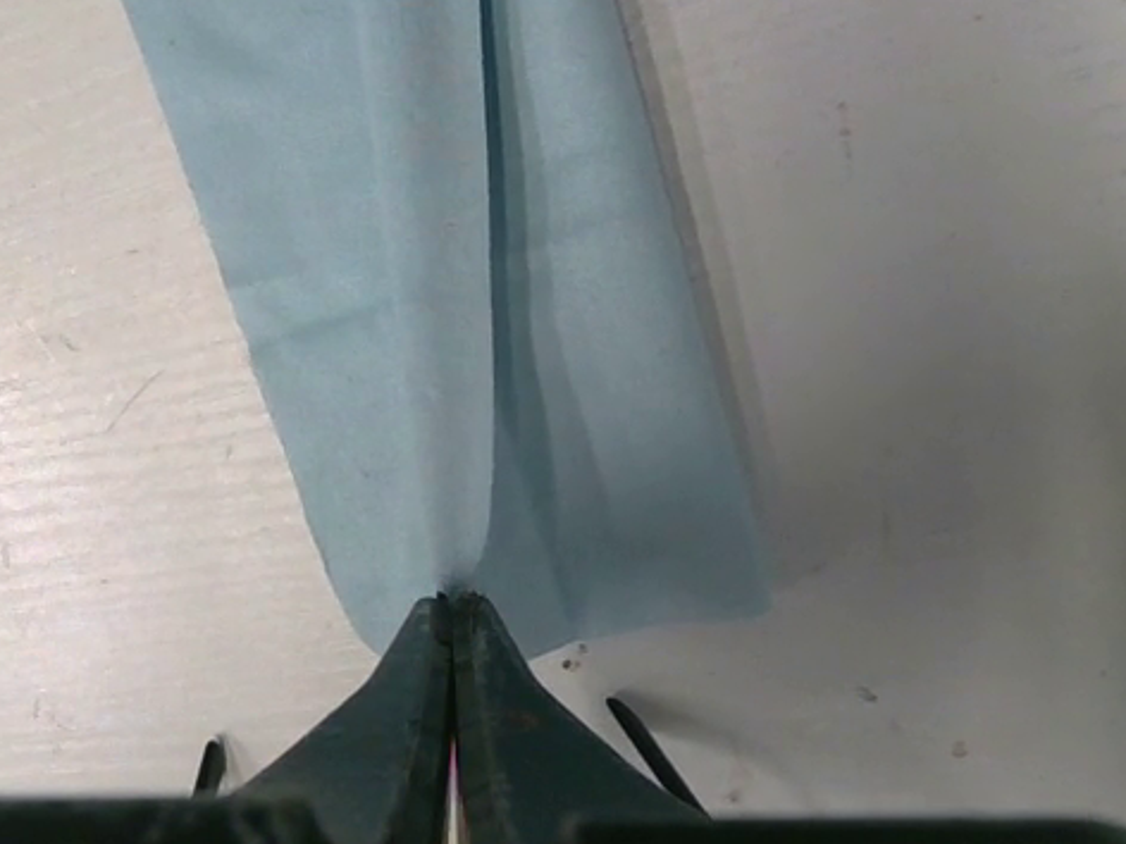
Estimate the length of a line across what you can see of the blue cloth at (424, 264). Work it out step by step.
Real size ≈ 7.2 cm
Edges: (237, 316), (667, 199)
Apparent size = √((667 - 237)² + (316 - 199)²) = 446 px
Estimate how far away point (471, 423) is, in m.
0.161
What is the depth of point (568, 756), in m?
0.085
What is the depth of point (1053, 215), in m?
0.140
